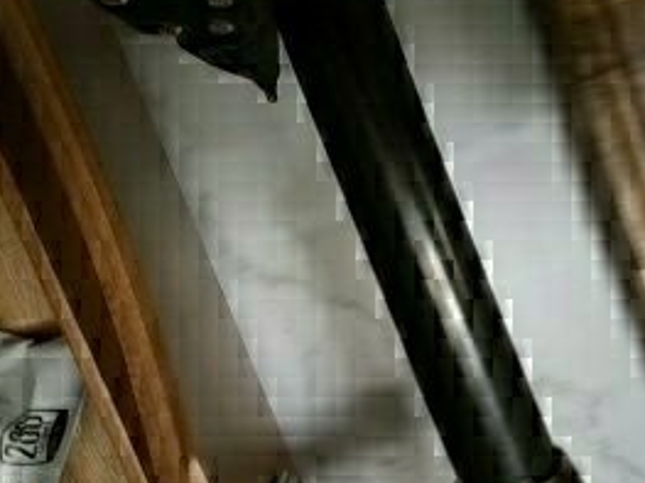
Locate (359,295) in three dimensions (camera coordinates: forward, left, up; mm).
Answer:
(232, -11, -17)

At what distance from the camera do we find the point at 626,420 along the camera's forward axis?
23.7cm

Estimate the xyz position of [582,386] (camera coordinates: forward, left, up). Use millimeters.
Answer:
(236, -81, -45)

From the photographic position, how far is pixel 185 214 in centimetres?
21.9

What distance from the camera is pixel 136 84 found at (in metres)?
0.218

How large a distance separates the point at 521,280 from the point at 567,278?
1.4cm

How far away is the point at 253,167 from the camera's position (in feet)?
0.751

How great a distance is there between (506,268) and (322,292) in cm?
5.7

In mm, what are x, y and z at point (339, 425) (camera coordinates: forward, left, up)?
(235, -5, -57)

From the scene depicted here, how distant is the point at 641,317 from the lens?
23.5 centimetres

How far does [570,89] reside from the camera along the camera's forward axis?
8.79 inches

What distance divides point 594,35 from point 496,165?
45 mm

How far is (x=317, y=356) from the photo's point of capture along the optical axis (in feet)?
0.766

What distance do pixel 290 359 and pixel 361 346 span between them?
0.022 meters

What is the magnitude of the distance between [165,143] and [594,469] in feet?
0.549

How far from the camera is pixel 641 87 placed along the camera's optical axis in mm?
218

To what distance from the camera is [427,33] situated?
0.227 metres

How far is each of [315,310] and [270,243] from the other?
2.5cm
